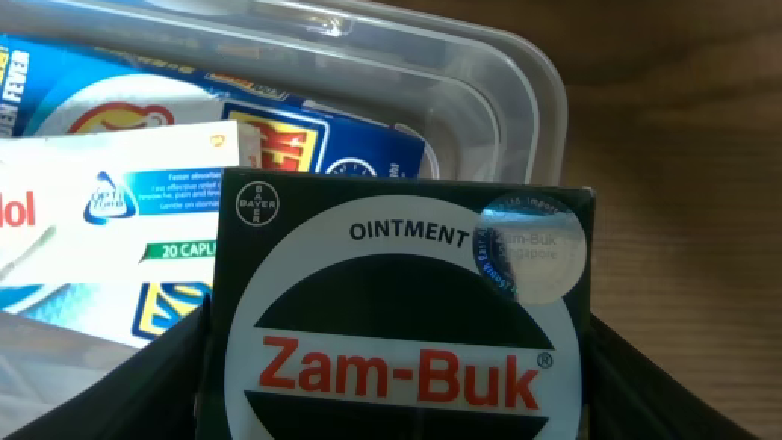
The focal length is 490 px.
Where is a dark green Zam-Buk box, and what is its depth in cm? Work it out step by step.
Position in the image: (401, 303)
Endpoints: (214, 304), (586, 325)
Apparent size = √((586 - 214)² + (325 - 304)²) = 373 px
Actual size ≈ 5.9 cm
Distance from the camera = focal length · actual size / apparent size = 490 · 5.9 / 373 = 7.8 cm
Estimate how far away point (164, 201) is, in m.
0.16
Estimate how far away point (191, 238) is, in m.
0.16
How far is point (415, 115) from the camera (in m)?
0.21
